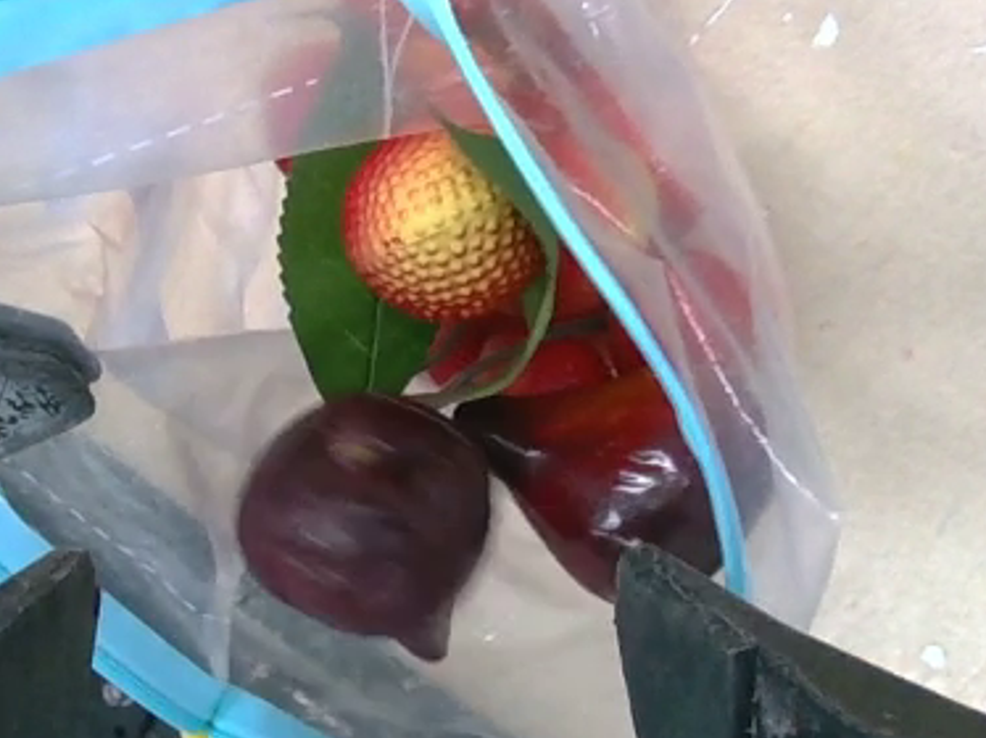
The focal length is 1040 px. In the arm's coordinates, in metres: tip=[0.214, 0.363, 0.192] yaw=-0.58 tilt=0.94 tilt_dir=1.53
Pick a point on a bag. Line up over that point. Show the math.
Bag: at (43, 104)
Spot straight below the gripper: (530, 511)
Error right in the picture ≈ -0.031 m
Error up in the picture ≈ 0.064 m
Picture right, in the arm's axes = (cos(yaw), sin(yaw)) = (cos(-0.58), sin(-0.58)) = (0.836, -0.548)
Picture up, in the arm's axes = (-sin(yaw), cos(yaw)) = (0.548, 0.836)
Move = error right × picture right + error up × picture up = -0.031 × (0.836, -0.548) + 0.064 × (0.548, 0.836) = (0.009, 0.070) m
Target = tip + move = (0.214, 0.363) + (0.009, 0.070) = (0.223, 0.433) m
Length of the move = √(0.009² + 0.070²) = 0.071 m
Lined up to begin with (within 0.02 m)? 0.071 ≥ 0.02, so no
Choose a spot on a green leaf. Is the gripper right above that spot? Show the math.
Green leaf: at (359, 346)
Spot straight below the gripper: (530, 511)
Error right in the picture ≈ -0.030 m
Error up in the picture ≈ 0.031 m
Picture right, in the arm's axes = (cos(yaw), sin(yaw)) = (cos(-0.58), sin(-0.58)) = (0.836, -0.548)
Picture up, in the arm's axes = (-sin(yaw), cos(yaw)) = (0.548, 0.836)
Move = error right × picture right + error up × picture up = -0.030 × (0.836, -0.548) + 0.031 × (0.548, 0.836) = (-0.008, 0.042) m
Target = tip + move = (0.214, 0.363) + (-0.008, 0.042) = (0.206, 0.405) m
Length of the move = √((-0.008)² + 0.042²) = 0.043 m
Lined up (within 0.02 m)? 0.043 ≥ 0.02, so no
